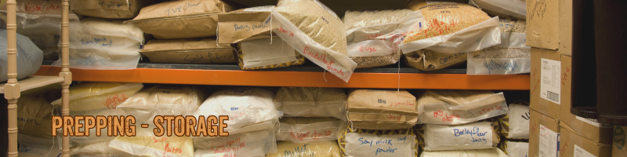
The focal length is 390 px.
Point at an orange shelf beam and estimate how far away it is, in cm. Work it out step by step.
Pixel: (293, 78)
Opposite edges: (34, 74), (528, 82)
Size in the image = √((528 − 34)² + (82 − 74)²) = 494 px
Real size ≈ 247.2 cm
Distance from the camera = focal length × real size / size in the image = 390 × 247.2 / 494 = 195.2 cm
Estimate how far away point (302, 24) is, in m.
1.749
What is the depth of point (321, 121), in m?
2.110
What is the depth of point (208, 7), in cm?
189.7
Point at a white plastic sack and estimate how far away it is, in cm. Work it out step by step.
Pixel: (104, 45)
Opposite edges: (59, 45), (143, 43)
Size in the image = √((143 − 59)² + (45 − 43)²) = 84 px
Real size ≈ 42.2 cm
Distance from the camera = focal length × real size / size in the image = 390 × 42.2 / 84 = 195.9 cm
